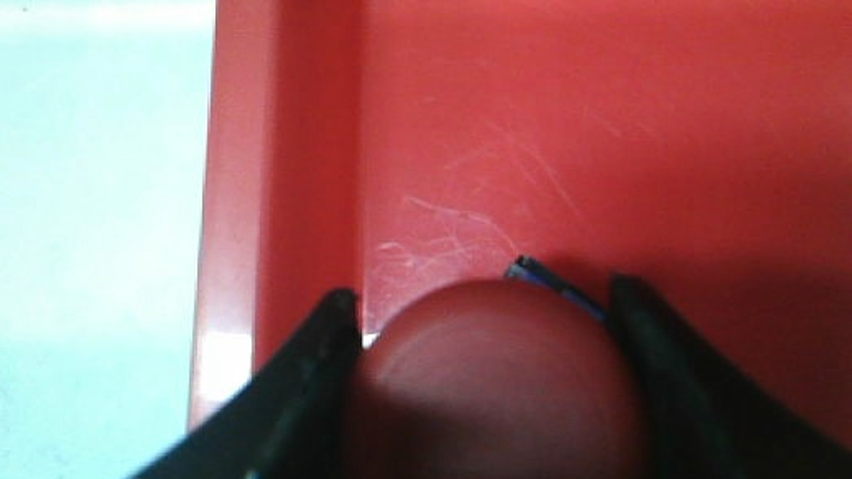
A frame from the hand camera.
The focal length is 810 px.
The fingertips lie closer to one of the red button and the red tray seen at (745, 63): the red button.
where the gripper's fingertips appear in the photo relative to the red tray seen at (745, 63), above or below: Below.
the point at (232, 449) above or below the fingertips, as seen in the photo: Below.
